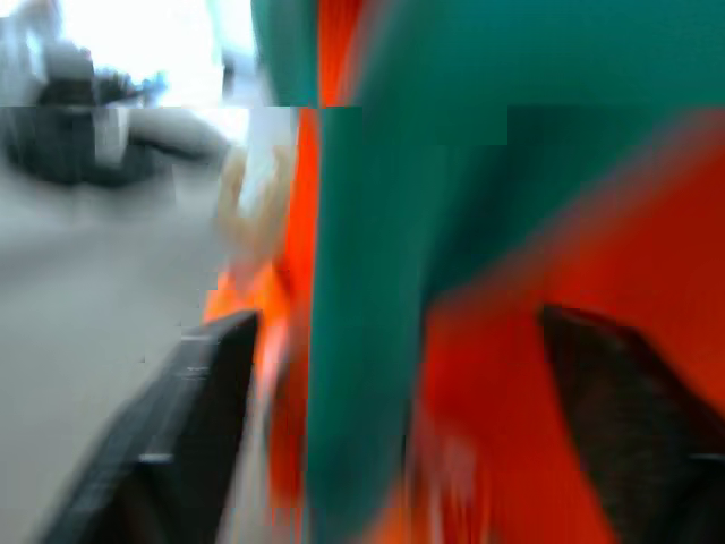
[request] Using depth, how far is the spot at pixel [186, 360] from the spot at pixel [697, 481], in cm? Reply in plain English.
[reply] Approximately 7.6 centimetres.
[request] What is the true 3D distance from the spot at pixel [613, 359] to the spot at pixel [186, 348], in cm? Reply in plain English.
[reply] It's about 7.1 centimetres.
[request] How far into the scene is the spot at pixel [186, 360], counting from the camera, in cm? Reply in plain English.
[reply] The camera is 7.2 centimetres from the spot at pixel [186, 360].
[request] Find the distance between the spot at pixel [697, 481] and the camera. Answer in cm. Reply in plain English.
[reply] That's 5.9 centimetres.
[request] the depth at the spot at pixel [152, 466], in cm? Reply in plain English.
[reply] Its depth is about 6.0 centimetres.
